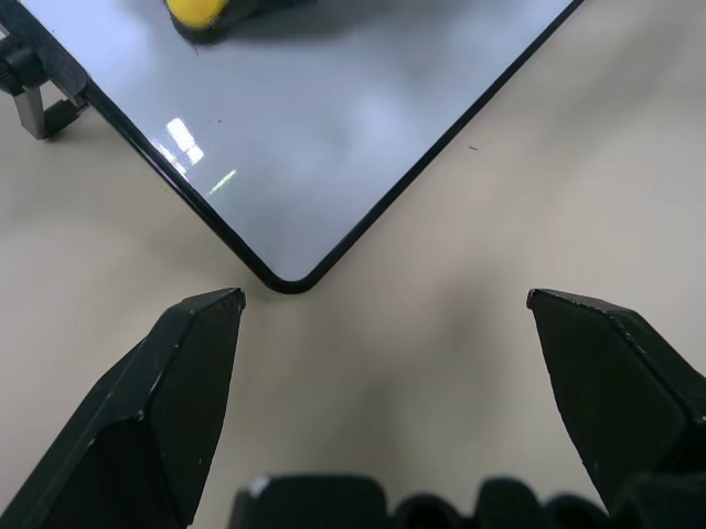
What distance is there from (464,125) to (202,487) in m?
0.153

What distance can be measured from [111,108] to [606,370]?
145 millimetres

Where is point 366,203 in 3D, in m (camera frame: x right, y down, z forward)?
(0.005, -0.021, 0.148)

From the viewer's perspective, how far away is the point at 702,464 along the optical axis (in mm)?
60

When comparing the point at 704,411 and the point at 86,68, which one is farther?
the point at 86,68

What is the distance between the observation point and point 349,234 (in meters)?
0.144

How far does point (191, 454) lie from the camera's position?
2.75 inches

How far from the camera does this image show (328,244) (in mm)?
141

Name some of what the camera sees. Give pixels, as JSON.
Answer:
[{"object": "eraser", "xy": [205, 12]}]

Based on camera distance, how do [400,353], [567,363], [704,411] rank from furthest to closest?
[400,353] > [567,363] > [704,411]

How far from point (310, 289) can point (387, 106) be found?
7.2cm

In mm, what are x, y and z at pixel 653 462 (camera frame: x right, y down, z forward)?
(45, 29, 64)

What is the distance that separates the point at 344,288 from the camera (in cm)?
14.5

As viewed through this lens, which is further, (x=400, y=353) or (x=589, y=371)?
(x=400, y=353)

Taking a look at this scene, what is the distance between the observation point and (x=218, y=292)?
9.9cm

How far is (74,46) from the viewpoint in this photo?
0.130 meters

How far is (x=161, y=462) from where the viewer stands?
6.1 cm

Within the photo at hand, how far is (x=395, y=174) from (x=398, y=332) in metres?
0.056
